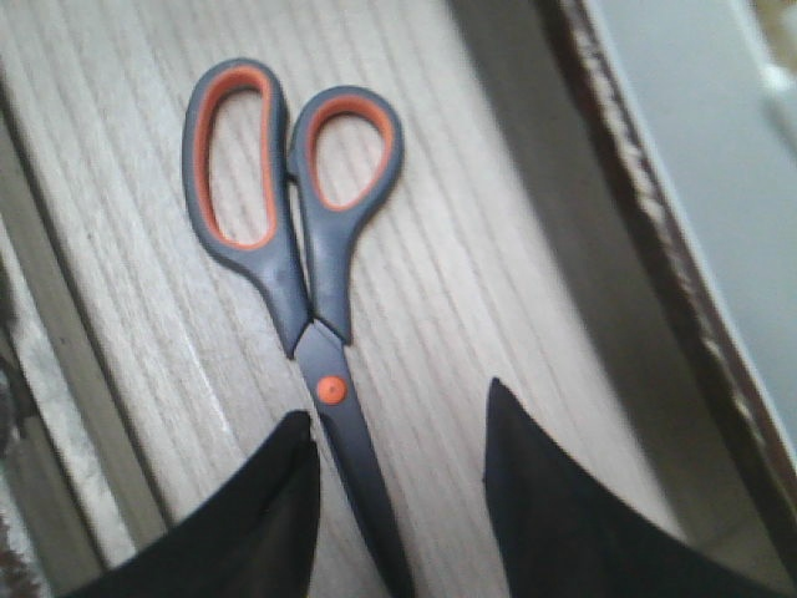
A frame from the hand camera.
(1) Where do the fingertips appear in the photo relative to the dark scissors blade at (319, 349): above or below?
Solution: below
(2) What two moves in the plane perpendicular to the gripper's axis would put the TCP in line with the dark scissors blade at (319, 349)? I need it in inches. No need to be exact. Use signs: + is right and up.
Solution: [-1, -1]
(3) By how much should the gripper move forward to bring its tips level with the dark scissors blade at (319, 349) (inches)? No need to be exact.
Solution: 4
